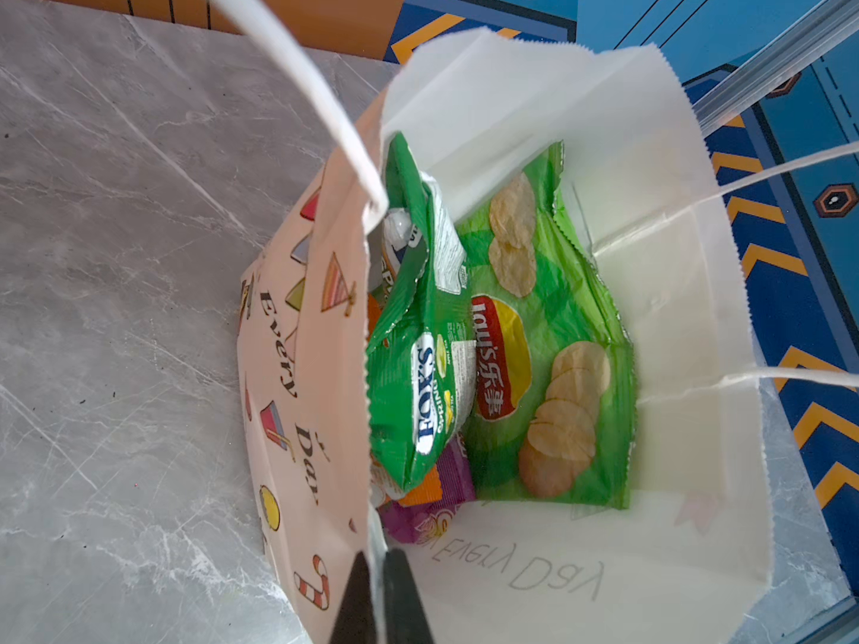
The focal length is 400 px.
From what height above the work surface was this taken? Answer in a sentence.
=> The camera is at 353 millimeters.
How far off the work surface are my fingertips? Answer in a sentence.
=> I'd estimate 254 millimeters.
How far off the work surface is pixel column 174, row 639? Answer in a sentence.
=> Its height is 0 millimeters.
